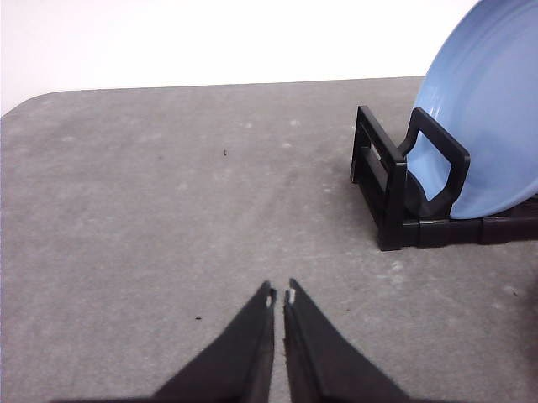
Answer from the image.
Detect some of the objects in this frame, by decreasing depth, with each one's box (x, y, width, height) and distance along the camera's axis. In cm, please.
light blue plate: [408, 0, 130, 219]; 35.9 cm
black dish rack: [351, 106, 187, 144]; 29.4 cm

